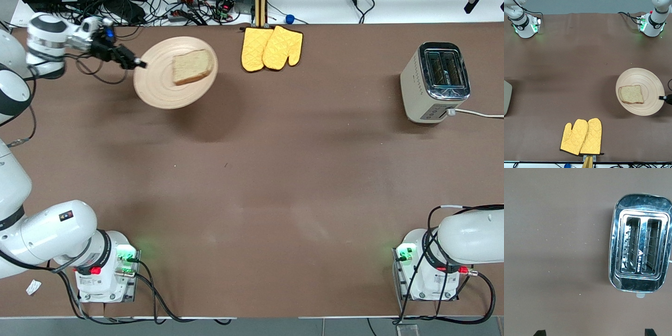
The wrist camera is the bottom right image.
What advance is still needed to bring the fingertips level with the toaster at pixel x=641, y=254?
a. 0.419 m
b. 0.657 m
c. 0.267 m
c
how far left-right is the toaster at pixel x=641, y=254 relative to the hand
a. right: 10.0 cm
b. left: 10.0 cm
a
